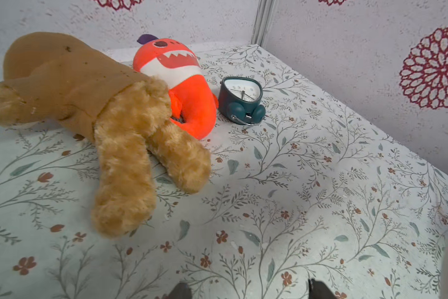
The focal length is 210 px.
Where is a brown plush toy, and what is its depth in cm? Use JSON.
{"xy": [64, 82], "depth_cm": 23.0}
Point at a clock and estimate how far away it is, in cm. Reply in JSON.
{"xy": [240, 92], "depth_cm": 40.8}
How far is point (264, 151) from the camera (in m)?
0.395
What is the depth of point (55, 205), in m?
0.242
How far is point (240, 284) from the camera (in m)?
0.243
